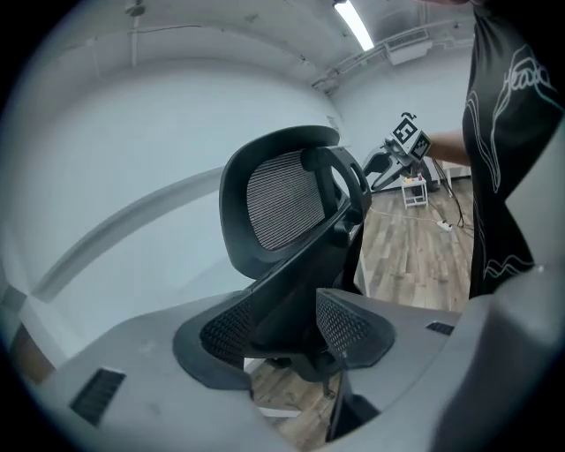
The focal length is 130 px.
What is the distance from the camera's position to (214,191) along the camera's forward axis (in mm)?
1072

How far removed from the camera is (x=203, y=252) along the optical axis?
0.993 meters

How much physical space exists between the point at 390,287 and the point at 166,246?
1855 mm

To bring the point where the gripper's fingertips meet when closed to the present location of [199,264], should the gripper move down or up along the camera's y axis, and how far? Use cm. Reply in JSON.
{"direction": "down", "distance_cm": 26.8}

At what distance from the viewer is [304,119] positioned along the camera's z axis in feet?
5.478

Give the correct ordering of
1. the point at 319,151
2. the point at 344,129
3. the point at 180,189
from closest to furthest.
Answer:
the point at 319,151
the point at 180,189
the point at 344,129

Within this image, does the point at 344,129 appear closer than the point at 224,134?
No

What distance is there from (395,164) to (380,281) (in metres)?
1.189

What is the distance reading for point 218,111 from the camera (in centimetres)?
96.2

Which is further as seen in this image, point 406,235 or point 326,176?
point 406,235

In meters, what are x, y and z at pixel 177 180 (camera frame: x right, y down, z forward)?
(-0.784, -0.329, 0.797)

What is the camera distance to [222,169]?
3.385ft

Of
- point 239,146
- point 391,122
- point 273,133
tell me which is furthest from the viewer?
point 391,122

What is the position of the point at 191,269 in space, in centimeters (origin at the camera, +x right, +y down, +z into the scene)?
(-74.4, 35.7, 91.5)

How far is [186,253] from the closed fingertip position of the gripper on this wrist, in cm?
112.8

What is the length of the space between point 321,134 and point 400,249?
163.0cm

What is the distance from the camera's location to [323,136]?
168 mm

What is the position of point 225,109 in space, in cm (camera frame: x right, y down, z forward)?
(-57.4, -114.6, 100.1)

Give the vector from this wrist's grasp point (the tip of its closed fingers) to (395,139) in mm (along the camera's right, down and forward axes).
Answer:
(272, -270, 130)

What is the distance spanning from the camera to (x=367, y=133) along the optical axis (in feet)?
7.278

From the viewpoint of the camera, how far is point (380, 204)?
2.211 meters

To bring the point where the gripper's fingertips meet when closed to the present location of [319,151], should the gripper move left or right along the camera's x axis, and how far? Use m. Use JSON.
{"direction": "right", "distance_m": 0.040}

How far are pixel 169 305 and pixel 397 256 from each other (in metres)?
2.138

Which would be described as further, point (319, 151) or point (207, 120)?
point (207, 120)

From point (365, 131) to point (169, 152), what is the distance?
3311 millimetres

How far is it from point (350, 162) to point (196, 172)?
1107mm

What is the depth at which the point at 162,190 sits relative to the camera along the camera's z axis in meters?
0.734
